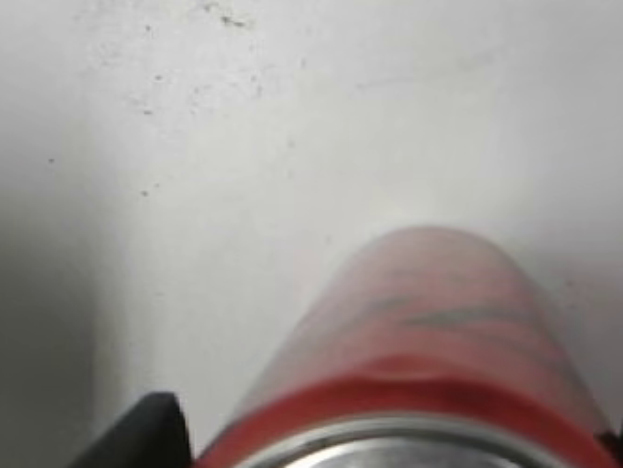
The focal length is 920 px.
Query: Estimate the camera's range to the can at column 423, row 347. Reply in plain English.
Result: Roughly 107 mm from the viewpoint.
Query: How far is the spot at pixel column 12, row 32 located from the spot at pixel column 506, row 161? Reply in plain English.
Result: approx 117 mm
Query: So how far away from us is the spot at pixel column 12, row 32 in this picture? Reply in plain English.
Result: Around 223 mm.
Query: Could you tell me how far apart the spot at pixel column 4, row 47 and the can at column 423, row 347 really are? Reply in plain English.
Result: Best guess: 154 mm.
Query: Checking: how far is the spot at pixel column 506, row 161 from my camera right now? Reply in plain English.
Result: Roughly 211 mm from the viewpoint.
